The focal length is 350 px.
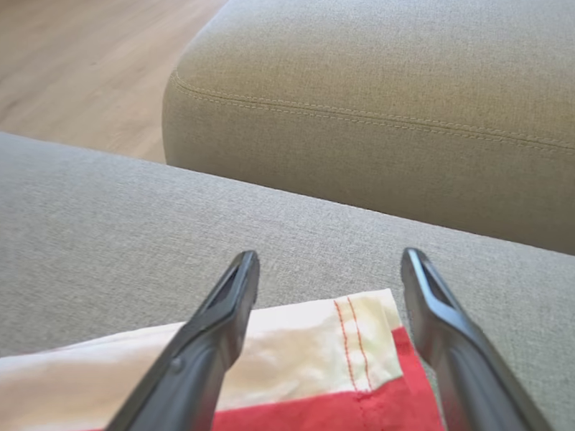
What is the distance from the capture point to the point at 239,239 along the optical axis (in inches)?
7.84

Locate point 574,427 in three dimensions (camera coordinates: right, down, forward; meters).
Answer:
(0.100, 0.074, 0.109)

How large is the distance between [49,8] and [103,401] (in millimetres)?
2318

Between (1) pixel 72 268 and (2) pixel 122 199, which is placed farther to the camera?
(2) pixel 122 199

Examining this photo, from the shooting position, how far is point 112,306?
0.579ft

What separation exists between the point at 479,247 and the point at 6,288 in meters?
0.252

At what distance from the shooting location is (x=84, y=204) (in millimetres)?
243

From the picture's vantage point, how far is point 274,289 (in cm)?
16.9

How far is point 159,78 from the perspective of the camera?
121.2 centimetres

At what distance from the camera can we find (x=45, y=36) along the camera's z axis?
5.338ft

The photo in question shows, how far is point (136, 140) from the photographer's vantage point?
101.2cm

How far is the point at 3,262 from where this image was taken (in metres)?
0.213

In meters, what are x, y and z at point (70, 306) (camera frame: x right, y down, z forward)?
(-0.106, 0.045, 0.181)

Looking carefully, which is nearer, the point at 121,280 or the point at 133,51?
the point at 121,280

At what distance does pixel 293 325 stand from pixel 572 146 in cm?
26.0

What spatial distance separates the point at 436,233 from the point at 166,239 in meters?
0.151

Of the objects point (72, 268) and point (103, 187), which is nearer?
point (72, 268)
